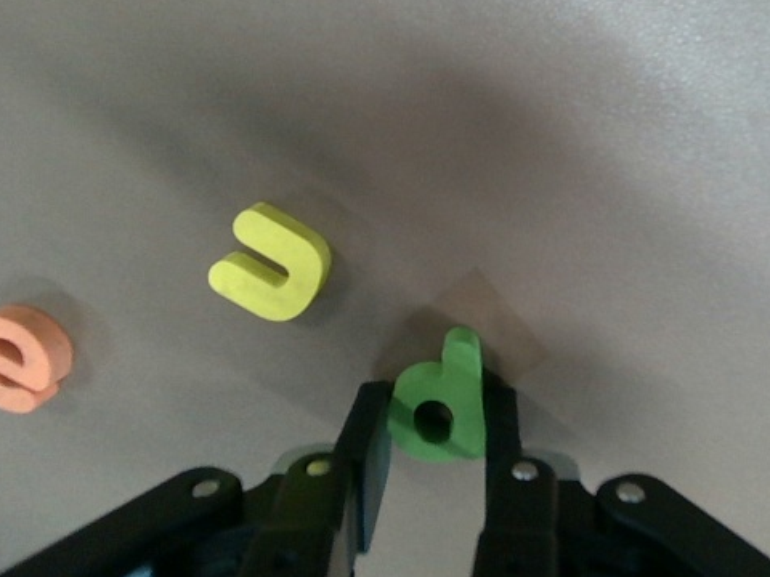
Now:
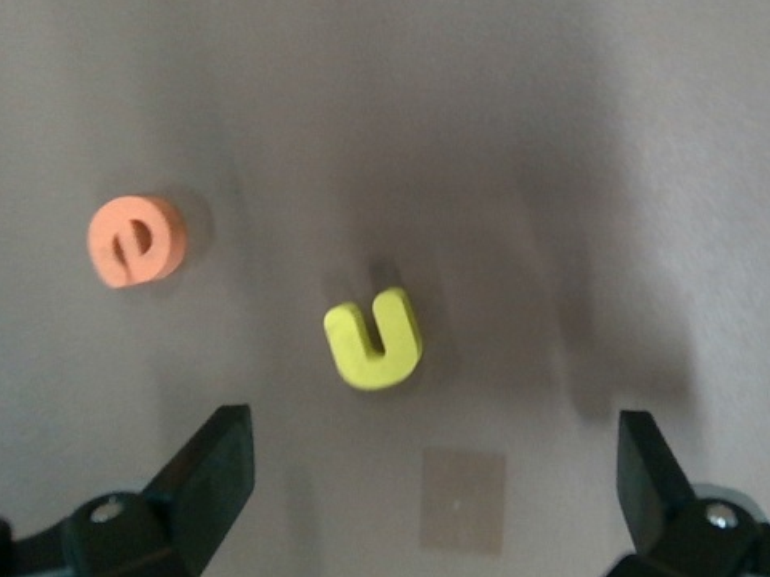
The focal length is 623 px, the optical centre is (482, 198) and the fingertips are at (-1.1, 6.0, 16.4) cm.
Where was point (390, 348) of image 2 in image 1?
[288, 263]
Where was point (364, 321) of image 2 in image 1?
[253, 258]
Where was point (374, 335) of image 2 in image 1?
[269, 263]
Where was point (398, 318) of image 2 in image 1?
[270, 231]
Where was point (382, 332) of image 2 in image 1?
[270, 255]
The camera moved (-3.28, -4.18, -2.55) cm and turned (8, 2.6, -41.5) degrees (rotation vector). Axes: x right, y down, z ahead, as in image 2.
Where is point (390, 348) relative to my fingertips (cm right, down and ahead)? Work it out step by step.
In image 1: (288, 263)
Lens distortion: small
Without the rotation = (288, 263) rotated by (-8, -2.6, 41.5) degrees = (232, 187)
Disparity in y = 187 − 348 = -161 px
Pixels from centre = 187 − 198 = -11 px
Depth = (focal length × move down − pixels from centre × move ahead) / disparity = (623 × (-4.18) − (-11) × (-2.55)) / (-161) = (-2604.14 − 28.05) / (-161) = -2632.19 / (-161) = 16.3 cm
Right of the camera = (x − centre x) × depth / focal length = (390 − 482) × 16.3 / 623 = -2.4 cm
Down from the camera = (y − centre y) × depth / focal length = (348 − 198) × 16.3 / 623 = 3.9 cm
From the fingertips = (right, down, depth) − fingertips = (-2.4, 3.9, 16.3) − (-1.1, 6.0, 16.4) = (-1.3, -2.1, -0.1) cm
Between the fingers? no
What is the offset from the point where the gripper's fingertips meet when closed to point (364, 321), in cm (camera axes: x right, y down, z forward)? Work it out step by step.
In image 1: (253, 258)
Lens distortion: small
Without the rotation = (253, 258) rotated by (-8, -2.6, 41.5) degrees = (209, 159)
Disparity in y = 159 − 321 = -162 px
Pixels from centre = 159 − 198 = -39 px
Depth = (focal length × move down − pixels from centre × move ahead) / disparity = (623 × (-4.18) − (-39) × (-2.55)) / (-162) = (-2604.14 − 99.45) / (-162) = -2703.59 / (-162) = 16.7 cm
Right of the camera = (x − centre x) × depth / focal length = (364 − 482) × 16.7 / 623 = -3.2 cm
Down from the camera = (y − centre y) × depth / focal length = (321 − 198) × 16.7 / 623 = 3.3 cm
From the fingertips = (right, down, depth) − fingertips = (-3.2, 3.3, 16.7) − (-1.1, 6.0, 16.4) = (-2.1, -2.7, 0.3) cm
Between the fingers? no
